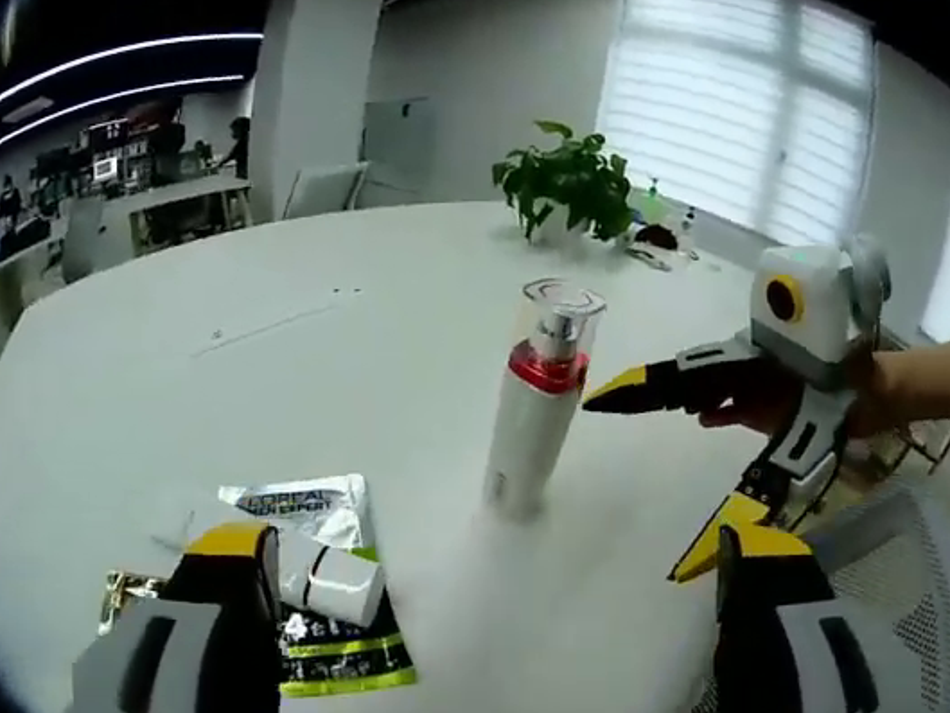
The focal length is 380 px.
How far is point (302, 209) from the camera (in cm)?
103.3
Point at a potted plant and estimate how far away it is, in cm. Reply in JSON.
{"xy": [575, 185], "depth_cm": 82.3}
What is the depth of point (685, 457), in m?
0.34
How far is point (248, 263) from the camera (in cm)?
60.9
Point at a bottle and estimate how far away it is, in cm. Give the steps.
Pixel: (548, 361)
Edge pixels: (502, 390), (573, 409)
Size in pixels = sqrt((573 - 502)^2 + (409 - 390)^2) = 73 px
Physical size ≈ 4.2 cm
Depth = focal length * physical size / size in pixels = 380 * 4.2 / 73 = 21.9 cm
